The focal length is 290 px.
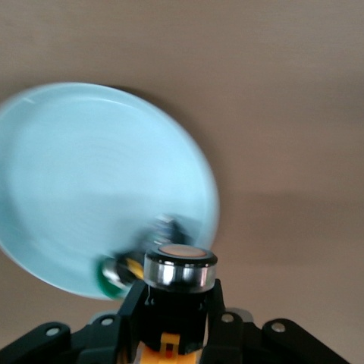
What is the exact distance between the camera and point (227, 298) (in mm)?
287

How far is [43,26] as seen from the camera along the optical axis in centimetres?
20.9

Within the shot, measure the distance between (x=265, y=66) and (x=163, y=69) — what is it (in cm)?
7.3

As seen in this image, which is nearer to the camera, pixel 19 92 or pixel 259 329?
pixel 259 329

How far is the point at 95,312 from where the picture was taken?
30.6cm

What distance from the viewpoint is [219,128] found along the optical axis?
226 millimetres

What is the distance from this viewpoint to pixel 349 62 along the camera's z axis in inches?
7.95

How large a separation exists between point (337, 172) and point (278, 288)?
125 millimetres

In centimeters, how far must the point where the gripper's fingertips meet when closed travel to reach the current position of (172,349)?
3.4

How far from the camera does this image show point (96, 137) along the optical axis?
0.229 meters

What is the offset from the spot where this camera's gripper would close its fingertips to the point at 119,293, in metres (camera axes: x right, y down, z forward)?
(-0.049, 0.029, 0.082)

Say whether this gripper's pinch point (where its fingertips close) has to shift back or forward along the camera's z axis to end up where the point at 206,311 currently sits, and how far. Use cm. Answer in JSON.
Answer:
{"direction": "back", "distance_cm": 3.0}

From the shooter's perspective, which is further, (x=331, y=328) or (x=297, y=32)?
(x=331, y=328)

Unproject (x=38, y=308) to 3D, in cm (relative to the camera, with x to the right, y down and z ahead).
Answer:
(-14.9, 13.2, 30.9)

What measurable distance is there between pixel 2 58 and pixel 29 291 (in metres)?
0.218

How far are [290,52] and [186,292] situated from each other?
17.4 cm

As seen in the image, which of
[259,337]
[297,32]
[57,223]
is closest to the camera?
[259,337]

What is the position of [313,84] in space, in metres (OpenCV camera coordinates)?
(0.096, -0.071, 0.209)

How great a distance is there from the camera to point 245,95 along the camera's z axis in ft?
0.707

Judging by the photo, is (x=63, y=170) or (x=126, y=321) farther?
(x=63, y=170)

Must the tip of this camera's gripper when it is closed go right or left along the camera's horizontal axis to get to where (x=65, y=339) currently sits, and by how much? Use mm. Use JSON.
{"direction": "left", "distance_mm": 40}

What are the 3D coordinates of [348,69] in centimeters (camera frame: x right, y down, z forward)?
(11.9, -8.0, 20.4)

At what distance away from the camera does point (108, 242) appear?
0.263m

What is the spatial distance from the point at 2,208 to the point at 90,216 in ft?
0.241

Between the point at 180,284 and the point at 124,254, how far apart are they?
0.373 feet

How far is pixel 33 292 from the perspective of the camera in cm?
30.1

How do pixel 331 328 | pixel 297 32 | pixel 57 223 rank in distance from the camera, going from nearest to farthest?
pixel 297 32, pixel 57 223, pixel 331 328
